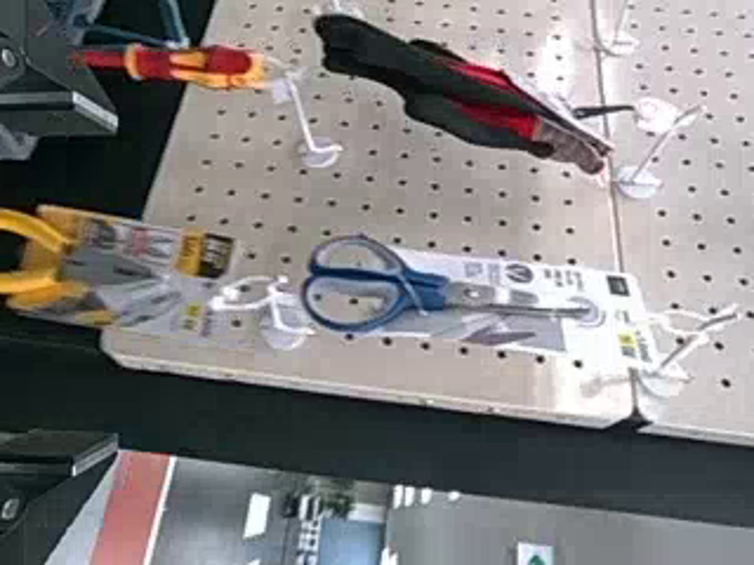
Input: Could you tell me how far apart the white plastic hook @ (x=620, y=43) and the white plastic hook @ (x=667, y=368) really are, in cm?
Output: 34.1
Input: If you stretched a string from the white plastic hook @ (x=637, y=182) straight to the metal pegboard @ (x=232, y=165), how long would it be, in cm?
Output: 35.6
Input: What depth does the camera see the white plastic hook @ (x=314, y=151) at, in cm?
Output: 45.2
